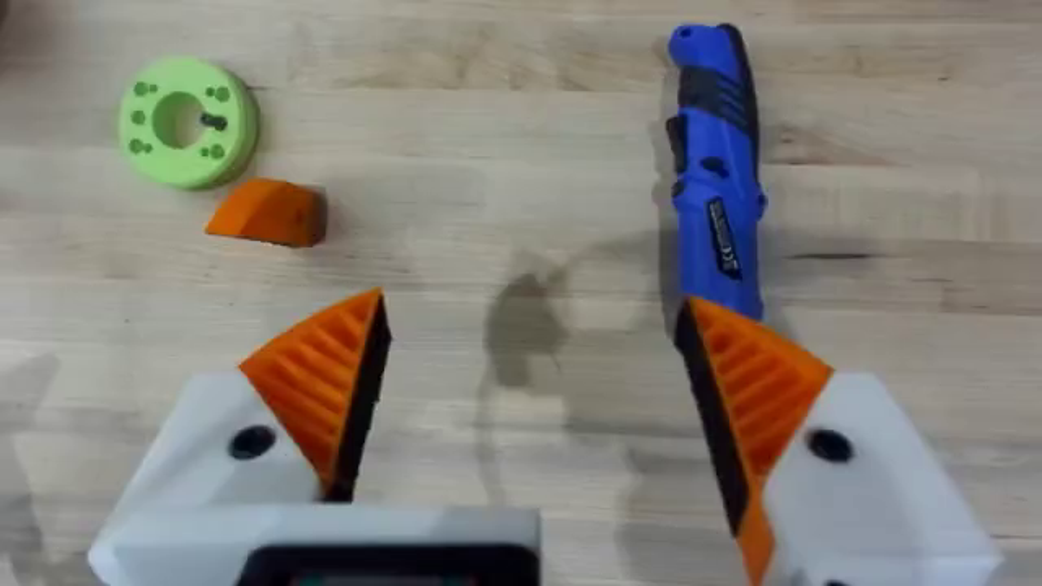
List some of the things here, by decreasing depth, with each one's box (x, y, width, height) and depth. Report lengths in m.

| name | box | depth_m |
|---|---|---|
| green plastic ring | [119, 57, 138, 132] | 0.397 |
| blue cordless screwdriver | [666, 24, 101, 297] | 0.347 |
| orange plastic piece | [205, 179, 121, 68] | 0.346 |

